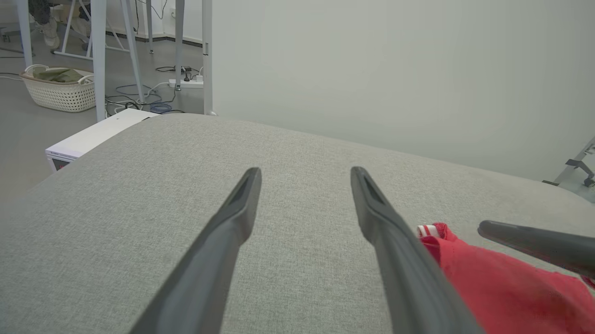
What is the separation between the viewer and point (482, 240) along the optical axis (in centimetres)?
29.4

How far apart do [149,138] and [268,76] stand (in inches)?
16.21

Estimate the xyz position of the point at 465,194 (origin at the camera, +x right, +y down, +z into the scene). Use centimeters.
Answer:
(29.5, 6.1, 38.9)

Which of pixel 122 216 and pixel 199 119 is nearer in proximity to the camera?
pixel 122 216

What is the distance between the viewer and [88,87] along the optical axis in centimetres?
108.4

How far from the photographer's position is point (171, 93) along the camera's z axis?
149.1 cm

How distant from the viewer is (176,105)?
53.05 inches

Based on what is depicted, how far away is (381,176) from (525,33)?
22.30 inches

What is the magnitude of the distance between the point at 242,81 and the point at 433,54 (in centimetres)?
54.5

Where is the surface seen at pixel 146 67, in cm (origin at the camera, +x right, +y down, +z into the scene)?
(-124.5, -77.0, 184.3)

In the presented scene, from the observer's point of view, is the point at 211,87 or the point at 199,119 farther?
the point at 211,87

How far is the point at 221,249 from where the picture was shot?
67 millimetres

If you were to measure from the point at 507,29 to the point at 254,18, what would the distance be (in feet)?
2.109

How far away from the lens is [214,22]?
62.8 centimetres

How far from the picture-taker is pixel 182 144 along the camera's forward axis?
0.373 meters

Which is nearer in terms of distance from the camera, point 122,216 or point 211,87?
point 122,216

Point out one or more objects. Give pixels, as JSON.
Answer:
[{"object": "garment", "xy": [488, 287]}]

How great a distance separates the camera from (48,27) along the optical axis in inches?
68.24
